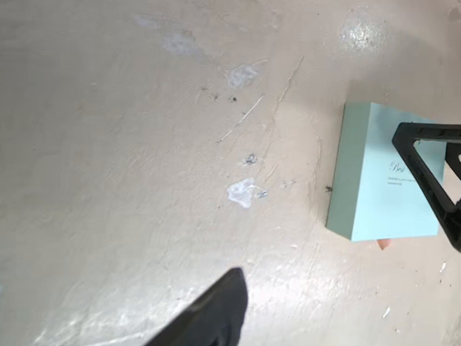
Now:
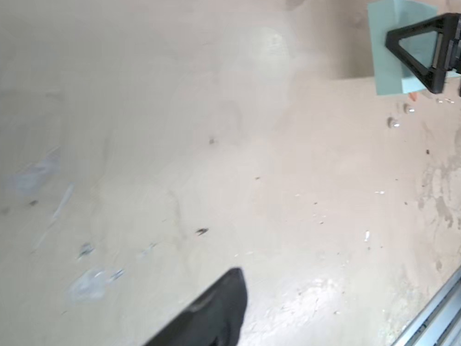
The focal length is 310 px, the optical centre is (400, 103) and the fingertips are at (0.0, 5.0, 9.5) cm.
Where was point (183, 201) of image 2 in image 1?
[325, 154]
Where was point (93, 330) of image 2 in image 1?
[231, 235]
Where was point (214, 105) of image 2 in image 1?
[372, 79]
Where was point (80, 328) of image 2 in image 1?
[223, 228]
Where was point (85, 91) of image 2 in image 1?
[296, 21]
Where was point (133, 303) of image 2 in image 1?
[263, 227]
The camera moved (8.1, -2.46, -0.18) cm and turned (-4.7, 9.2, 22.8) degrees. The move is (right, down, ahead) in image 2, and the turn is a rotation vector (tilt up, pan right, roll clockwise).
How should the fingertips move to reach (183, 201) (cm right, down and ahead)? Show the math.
Same point in image 1: (325, 154)
Lens distortion: small
With the camera's turn undone = (325, 154) rotated by (4.7, -9.2, -22.8) degrees = (295, 166)
Shift in x = 295 - 183 = 112 px
Pixels from centre = 295 - 400 = -105 px
Depth = (focal length * move right - pixels from centre * move ahead) / shift = (310 * 8.1 - (-105) * (-0.18)) / 112 = (2511 - 18.9) / 112 = 2492.1 / 112 = 22.3 cm
Right of the camera ~ -15.6 cm
Down from the camera ~ 6.6 cm
Offset = (right, down, depth) - fingertips = (-15.6, 6.6, 22.3) - (0.0, 5.0, 9.5) = (-15.6, 1.6, 12.8) cm
Would closing now pinch that exact spot? no
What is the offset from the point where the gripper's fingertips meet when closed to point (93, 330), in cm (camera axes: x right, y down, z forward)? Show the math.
Same point in image 1: (231, 235)
Lens distortion: small
With the camera's turn undone = (231, 235) rotated by (4.7, -9.2, -22.8) degrees = (236, 284)
Shift in x = 236 - 93 = 143 px
Pixels from centre = 236 - 400 = -164 px
Depth = (focal length * move right - pixels from centre * move ahead) / shift = (310 * 8.1 - (-164) * (-0.18)) / 143 = (2511 - 29.52) / 143 = 2481.48 / 143 = 17.4 cm
Right of the camera ~ -17.2 cm
Down from the camera ~ 12.1 cm
Offset = (right, down, depth) - fingertips = (-17.2, 12.1, 17.4) - (0.0, 5.0, 9.5) = (-17.2, 7.1, 7.9) cm
Would closing now pinch that exact spot? no
